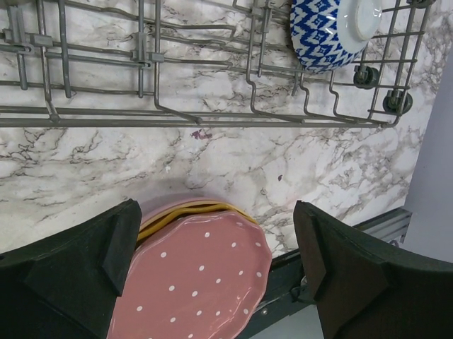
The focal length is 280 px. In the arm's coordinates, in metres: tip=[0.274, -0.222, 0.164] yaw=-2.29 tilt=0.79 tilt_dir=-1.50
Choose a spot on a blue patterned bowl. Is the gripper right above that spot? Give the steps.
Blue patterned bowl: at (330, 30)
Spot straight below the gripper: (130, 150)
Offset right in the image ≈ 0.199 m
Offset up in the image ≈ 0.112 m
Image right, in the arm's axes = (cos(yaw), sin(yaw)) = (cos(-2.29), sin(-2.29)) = (-0.659, -0.752)
Image up, in the arm's axes = (-sin(yaw), cos(yaw)) = (0.752, -0.659)
Move = offset right · image right + offset up · image up = 0.199 · (-0.659, -0.752) + 0.112 · (0.752, -0.659) = (-0.047, -0.223) m
Target = tip + move = (0.274, -0.222) + (-0.047, -0.223) = (0.227, -0.445) m
Distance to move = √((-0.047)² + (-0.223)²) = 0.228 m
Lined up (within 0.02 m)? 0.228 ≥ 0.02, so no
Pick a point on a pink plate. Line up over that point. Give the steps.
Pink plate: at (197, 278)
Spot straight below the gripper: (130, 150)
Offset right in the image ≈ 0.040 m
Offset up in the image ≈ -0.138 m
Image right, in the arm's axes = (cos(yaw), sin(yaw)) = (cos(-2.29), sin(-2.29)) = (-0.659, -0.752)
Image up, in the arm's axes = (-sin(yaw), cos(yaw)) = (0.752, -0.659)
Move = offset right · image right + offset up · image up = 0.040 · (-0.659, -0.752) + (-0.138) · (0.752, -0.659) = (-0.130, 0.061) m
Target = tip + move = (0.274, -0.222) + (-0.130, 0.061) = (0.144, -0.161) m
Distance to move = √((-0.130)² + 0.061²) = 0.144 m
Lined up before moving (within 0.02 m)? 0.144 ≥ 0.02, so no
